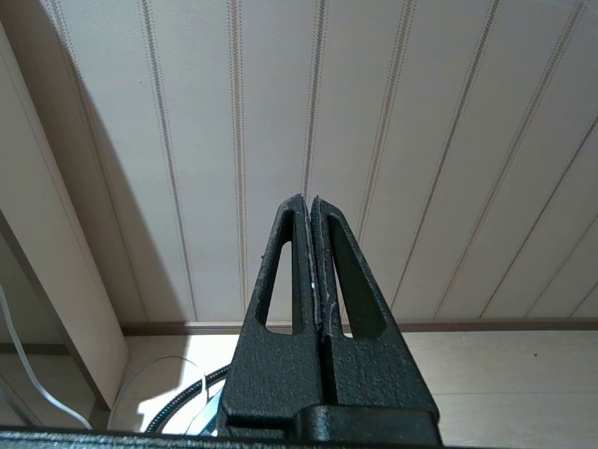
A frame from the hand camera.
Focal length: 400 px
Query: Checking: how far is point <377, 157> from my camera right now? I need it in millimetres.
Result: 520 millimetres
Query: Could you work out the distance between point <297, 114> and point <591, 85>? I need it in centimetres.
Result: 32.4 centimetres
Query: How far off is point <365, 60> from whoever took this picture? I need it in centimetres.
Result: 43.9 centimetres
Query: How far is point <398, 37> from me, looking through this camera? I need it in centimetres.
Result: 42.4 centimetres
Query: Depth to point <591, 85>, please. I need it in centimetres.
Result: 45.3 centimetres
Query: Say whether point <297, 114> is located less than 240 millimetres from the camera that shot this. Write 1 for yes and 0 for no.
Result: 0
